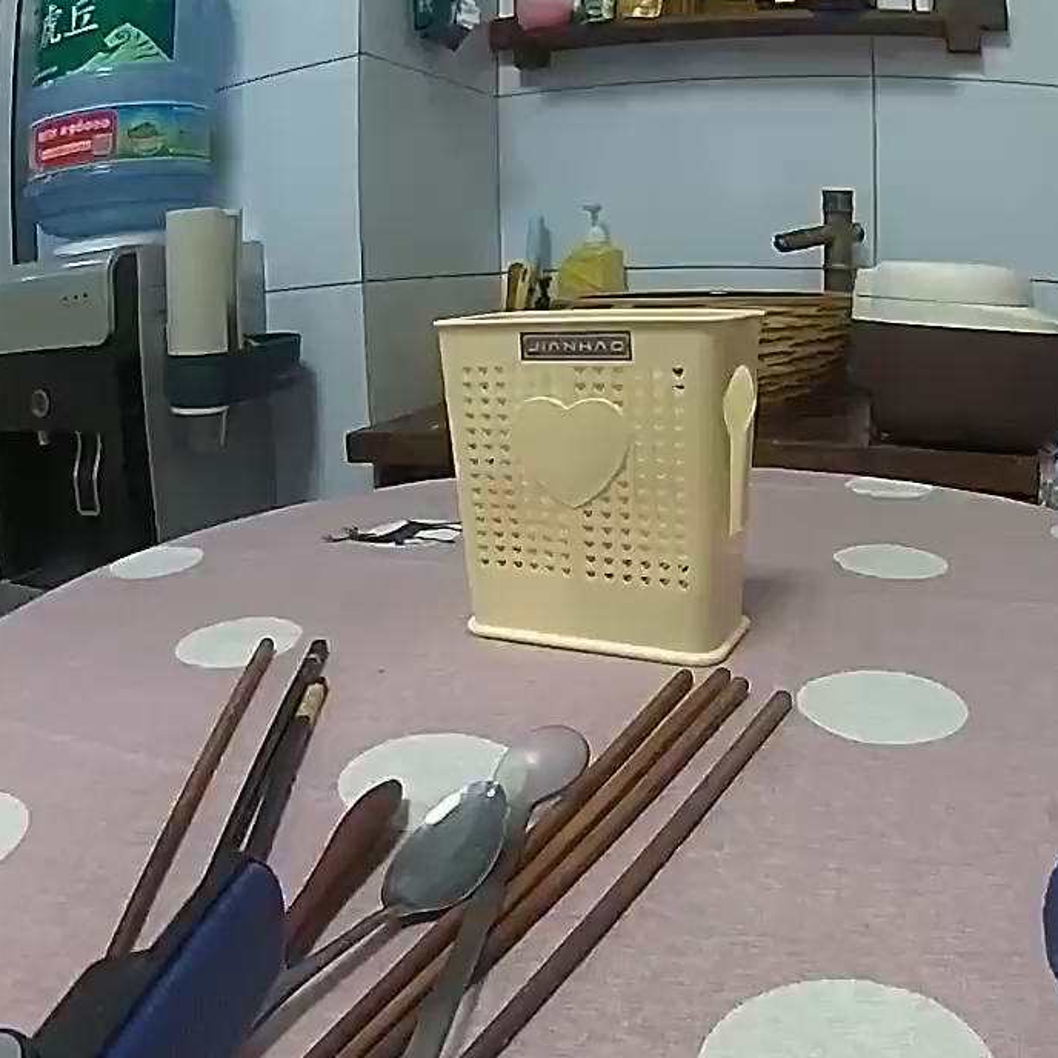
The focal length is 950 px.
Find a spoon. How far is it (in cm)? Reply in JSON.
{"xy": [545, 763], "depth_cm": 31.8}
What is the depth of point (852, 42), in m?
1.214
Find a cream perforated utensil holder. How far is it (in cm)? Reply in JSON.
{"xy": [603, 429], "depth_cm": 40.6}
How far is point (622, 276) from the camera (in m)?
1.395
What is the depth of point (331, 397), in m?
1.166
